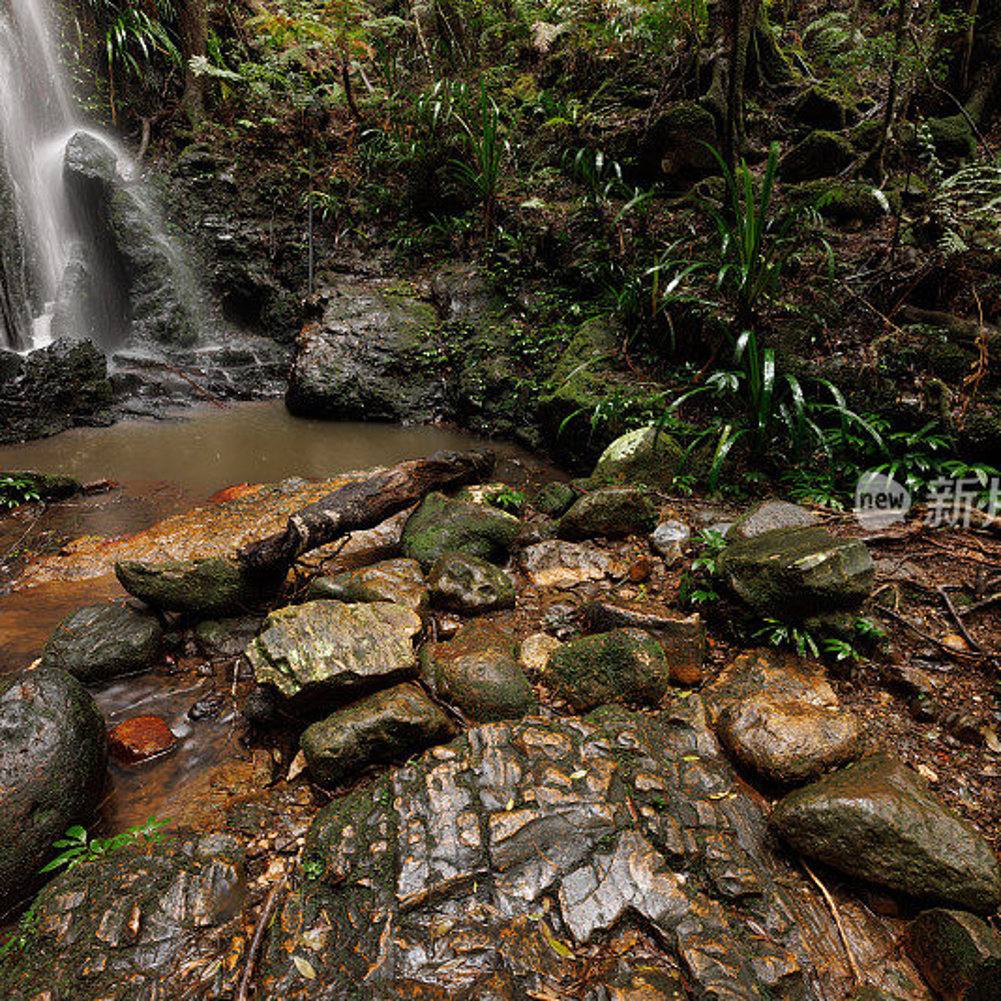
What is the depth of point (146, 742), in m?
2.135
